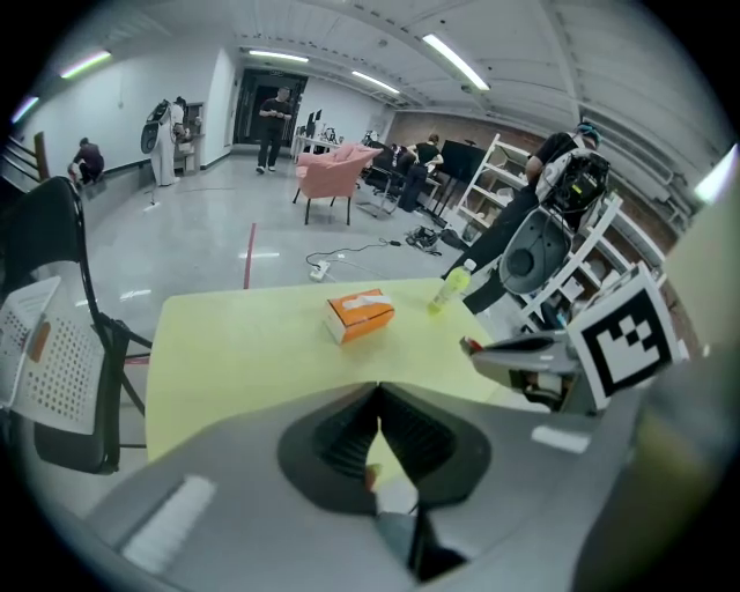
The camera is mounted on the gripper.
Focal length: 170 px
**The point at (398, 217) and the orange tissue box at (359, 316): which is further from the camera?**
the point at (398, 217)

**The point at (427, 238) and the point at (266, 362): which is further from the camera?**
the point at (427, 238)

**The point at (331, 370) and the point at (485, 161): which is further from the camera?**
the point at (485, 161)

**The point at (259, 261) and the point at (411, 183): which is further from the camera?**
the point at (411, 183)

